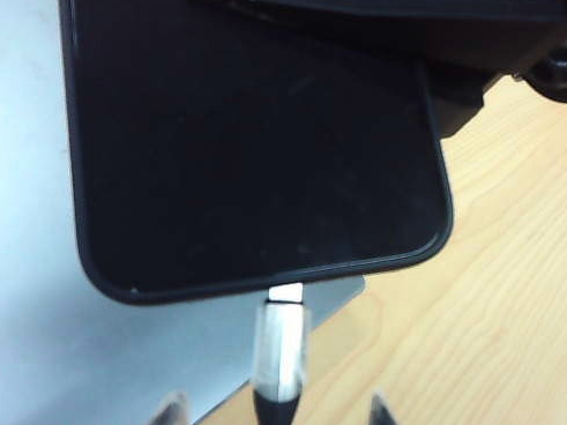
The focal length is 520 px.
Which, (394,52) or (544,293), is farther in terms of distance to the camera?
(544,293)

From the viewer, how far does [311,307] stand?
21.6cm

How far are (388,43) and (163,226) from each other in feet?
0.207

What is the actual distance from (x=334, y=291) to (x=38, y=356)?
0.373ft

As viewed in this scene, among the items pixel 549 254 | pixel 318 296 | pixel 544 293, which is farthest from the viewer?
pixel 549 254

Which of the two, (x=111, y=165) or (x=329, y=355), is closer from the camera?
(x=111, y=165)

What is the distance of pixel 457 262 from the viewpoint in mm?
306

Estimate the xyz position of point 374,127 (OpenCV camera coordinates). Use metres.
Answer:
(0.020, -0.019, 0.115)

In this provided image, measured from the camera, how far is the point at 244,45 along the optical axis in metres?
0.116

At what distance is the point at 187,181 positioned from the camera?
108mm

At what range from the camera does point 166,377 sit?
0.175 m

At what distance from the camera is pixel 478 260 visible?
1.037 ft

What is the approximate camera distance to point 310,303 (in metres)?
0.217

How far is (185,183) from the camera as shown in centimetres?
10.8

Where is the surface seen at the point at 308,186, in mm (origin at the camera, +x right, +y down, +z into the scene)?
(5, -6, 111)

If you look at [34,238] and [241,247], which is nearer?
[241,247]

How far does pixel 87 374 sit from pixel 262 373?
80 mm

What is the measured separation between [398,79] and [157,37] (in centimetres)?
5.4

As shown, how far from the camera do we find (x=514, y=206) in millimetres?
374

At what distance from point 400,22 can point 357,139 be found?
0.026 m

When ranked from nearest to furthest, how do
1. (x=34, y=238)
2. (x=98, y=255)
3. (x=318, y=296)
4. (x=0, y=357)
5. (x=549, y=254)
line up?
1. (x=98, y=255)
2. (x=0, y=357)
3. (x=34, y=238)
4. (x=318, y=296)
5. (x=549, y=254)

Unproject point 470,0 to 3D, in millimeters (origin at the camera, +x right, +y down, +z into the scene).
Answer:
(39, -44, 106)

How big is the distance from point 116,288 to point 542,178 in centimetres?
40.2
